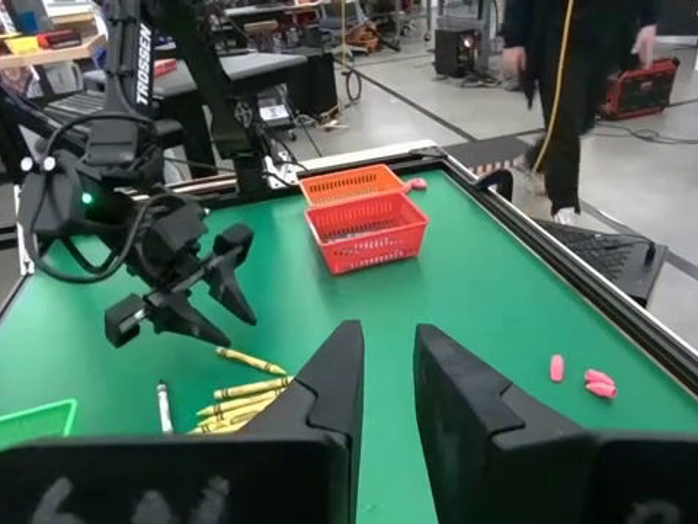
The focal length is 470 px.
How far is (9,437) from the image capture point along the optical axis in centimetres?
42.0

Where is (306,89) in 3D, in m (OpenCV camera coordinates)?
(-0.324, -1.297, 3.550)

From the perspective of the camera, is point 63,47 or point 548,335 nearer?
point 548,335

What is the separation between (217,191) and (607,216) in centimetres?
205.8

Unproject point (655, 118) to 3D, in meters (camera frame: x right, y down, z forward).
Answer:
(2.180, -1.020, 3.360)

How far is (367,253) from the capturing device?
63.5 centimetres

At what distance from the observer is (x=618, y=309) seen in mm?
509

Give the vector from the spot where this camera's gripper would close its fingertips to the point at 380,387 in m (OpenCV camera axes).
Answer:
(0.021, 0.105, 0.357)

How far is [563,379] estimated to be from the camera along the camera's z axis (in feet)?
1.489

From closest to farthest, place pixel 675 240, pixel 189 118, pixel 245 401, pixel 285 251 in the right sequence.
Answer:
pixel 245 401, pixel 285 251, pixel 189 118, pixel 675 240

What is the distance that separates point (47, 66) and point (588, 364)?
2749 mm

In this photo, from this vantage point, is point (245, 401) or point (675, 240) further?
point (675, 240)

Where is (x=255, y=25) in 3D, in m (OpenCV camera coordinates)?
(-0.742, -1.865, 3.706)

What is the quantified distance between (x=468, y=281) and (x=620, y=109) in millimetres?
3508

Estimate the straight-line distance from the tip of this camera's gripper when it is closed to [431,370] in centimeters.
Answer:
2.5

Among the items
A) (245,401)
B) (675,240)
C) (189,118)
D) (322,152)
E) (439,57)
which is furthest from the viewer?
(439,57)

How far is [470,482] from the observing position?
2.69 inches

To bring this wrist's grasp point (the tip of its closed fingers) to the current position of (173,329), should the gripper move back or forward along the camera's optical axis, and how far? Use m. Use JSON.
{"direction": "forward", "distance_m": 0.371}

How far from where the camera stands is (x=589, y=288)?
1.796 feet

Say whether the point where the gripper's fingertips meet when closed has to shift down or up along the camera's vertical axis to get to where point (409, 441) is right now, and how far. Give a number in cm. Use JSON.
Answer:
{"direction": "down", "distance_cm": 13.8}

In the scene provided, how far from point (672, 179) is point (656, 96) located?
1218 mm

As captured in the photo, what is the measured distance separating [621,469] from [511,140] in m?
3.188

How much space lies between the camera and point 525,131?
3.204 metres

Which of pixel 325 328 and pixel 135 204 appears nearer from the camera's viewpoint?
pixel 135 204

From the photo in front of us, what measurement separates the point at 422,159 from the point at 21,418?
758 millimetres

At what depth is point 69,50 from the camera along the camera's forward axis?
214.8cm

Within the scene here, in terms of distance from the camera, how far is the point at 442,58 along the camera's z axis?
462.5 cm
